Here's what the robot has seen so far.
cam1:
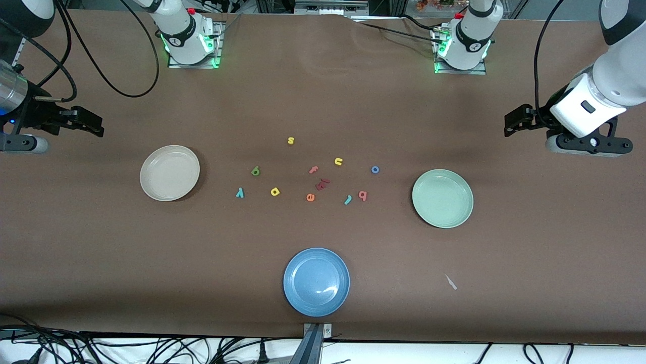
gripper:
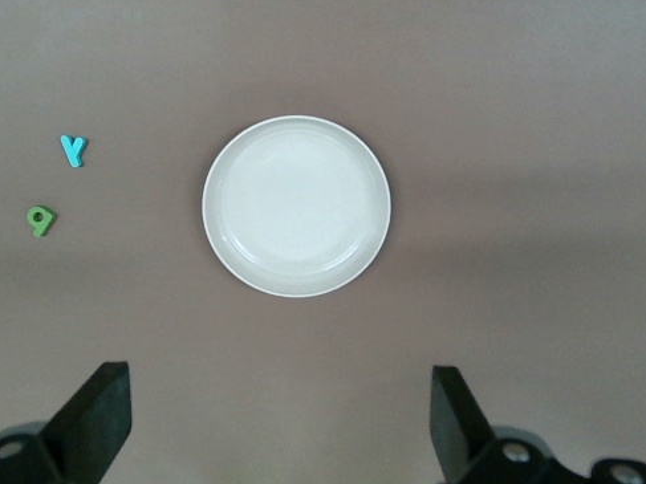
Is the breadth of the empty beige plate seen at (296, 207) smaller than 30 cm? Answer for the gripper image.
Yes.

